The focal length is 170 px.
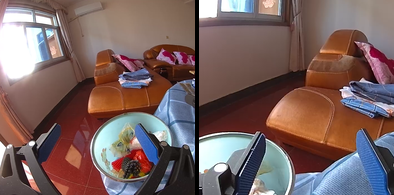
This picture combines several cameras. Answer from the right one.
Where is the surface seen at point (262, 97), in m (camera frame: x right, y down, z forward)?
(-0.396, 0.005, 1.961)

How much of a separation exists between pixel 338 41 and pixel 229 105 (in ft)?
4.111

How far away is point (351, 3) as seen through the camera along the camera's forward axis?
2145 mm

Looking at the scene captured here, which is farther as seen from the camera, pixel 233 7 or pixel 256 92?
pixel 256 92

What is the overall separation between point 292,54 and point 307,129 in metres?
1.885

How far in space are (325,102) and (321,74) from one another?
296 mm

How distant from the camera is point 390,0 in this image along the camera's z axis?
1.857 metres

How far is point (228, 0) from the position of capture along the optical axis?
1.488 meters

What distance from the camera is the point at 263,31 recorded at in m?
1.951

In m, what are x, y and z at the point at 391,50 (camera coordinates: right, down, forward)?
(1.334, -0.658, 2.090)

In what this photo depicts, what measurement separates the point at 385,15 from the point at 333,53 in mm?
1403

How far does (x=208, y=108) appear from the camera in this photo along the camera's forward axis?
1496 mm

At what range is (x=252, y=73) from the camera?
1.973 m

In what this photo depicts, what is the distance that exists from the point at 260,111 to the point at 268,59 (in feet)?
2.660

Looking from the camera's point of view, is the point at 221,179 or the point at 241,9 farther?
the point at 241,9

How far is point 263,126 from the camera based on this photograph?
1.421 metres

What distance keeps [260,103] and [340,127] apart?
3.980 ft

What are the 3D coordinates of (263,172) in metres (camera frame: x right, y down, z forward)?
(-0.067, 0.148, 0.312)

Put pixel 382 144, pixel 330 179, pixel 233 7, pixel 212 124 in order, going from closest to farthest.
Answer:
pixel 330 179 → pixel 382 144 → pixel 212 124 → pixel 233 7

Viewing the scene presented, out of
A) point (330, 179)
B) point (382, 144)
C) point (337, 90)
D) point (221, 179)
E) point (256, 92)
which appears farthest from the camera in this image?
point (256, 92)

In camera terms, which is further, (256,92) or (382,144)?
(256,92)

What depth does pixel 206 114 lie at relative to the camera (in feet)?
4.871

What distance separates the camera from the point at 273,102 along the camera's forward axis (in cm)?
187.0
